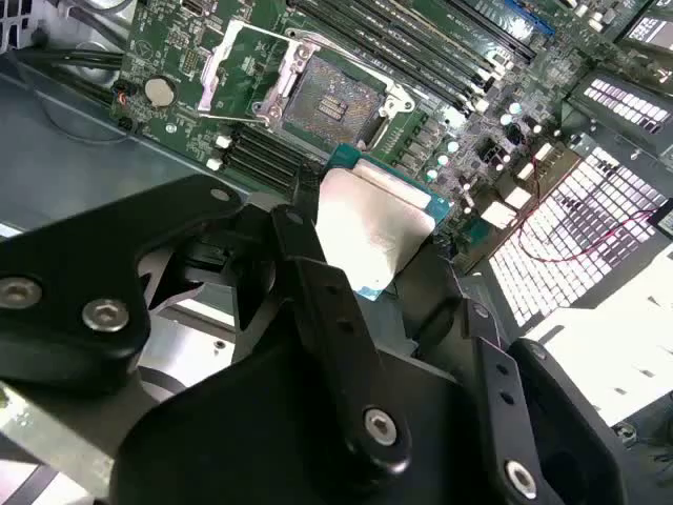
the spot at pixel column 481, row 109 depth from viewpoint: 28.4 cm
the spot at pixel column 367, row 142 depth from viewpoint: 31.6 cm
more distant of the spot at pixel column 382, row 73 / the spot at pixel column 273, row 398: the spot at pixel column 382, row 73
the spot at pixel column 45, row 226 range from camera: 7.0 cm
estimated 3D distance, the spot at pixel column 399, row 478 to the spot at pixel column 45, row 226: 7.0 cm
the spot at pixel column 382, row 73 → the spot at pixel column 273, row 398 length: 26.8 cm
